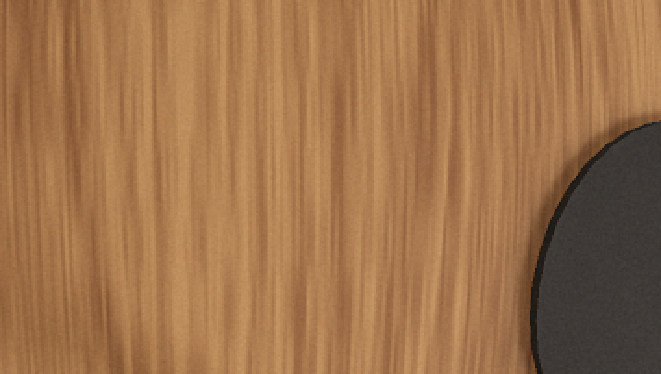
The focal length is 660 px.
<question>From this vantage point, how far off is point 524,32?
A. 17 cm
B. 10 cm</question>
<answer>A. 17 cm</answer>
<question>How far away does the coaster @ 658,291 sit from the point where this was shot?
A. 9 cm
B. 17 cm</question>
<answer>B. 17 cm</answer>
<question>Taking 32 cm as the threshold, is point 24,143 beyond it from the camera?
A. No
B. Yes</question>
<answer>A. No</answer>
